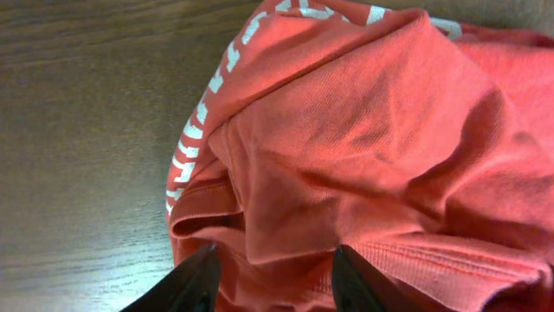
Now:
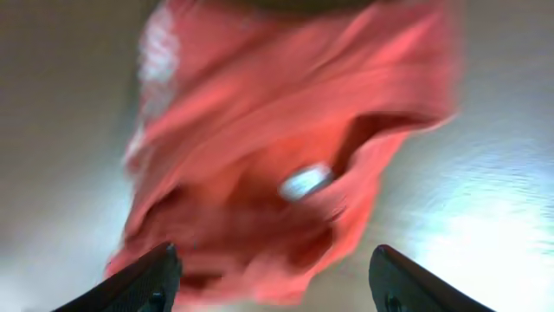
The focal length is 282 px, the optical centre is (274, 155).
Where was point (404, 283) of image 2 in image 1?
on the gripper
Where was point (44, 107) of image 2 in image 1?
[51, 188]
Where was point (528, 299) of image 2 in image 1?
out of view
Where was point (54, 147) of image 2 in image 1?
[59, 245]
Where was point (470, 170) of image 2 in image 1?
out of view
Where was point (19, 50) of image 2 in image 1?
[23, 115]
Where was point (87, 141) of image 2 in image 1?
[116, 225]
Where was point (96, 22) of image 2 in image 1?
[146, 60]
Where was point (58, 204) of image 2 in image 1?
out of view
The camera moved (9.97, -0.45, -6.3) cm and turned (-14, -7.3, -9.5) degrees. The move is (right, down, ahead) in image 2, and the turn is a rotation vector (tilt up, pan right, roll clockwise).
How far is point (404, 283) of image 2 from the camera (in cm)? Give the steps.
Match in image 1: it moves with the camera, so can't triangulate
Depth by eye ~ 7.2 cm
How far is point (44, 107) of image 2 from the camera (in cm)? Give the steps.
Match in image 1: (51, 188)
Lens distortion: small
With the camera's turn undone = (51, 188) rotated by (14, 7.3, 9.5) degrees = (105, 87)
Shift in x = 105 - 44 = 61 px
Pixels from centre = 105 - 274 = -169 px
Depth = (focal length * move right - pixels from centre * move ahead) / shift = (282 * 9.97 - (-169) * (-6.3)) / 61 = (2811.54 - 1064.7) / 61 = 1746.84 / 61 = 28.6 cm
